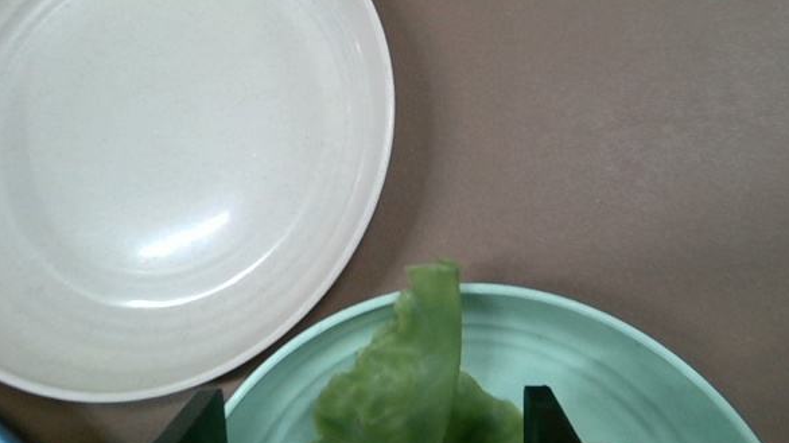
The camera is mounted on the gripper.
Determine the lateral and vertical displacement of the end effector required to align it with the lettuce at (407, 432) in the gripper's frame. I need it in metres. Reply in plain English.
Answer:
Relative to where the gripper currently aims, the lettuce at (407, 432) lies 0.010 m right and 0.008 m down.
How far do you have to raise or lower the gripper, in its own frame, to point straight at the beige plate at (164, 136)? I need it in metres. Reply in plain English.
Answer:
In the end effector's frame, the vertical correction needed to align with the beige plate at (164, 136) is 0.082 m up.
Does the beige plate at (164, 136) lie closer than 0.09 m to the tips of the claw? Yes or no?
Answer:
no
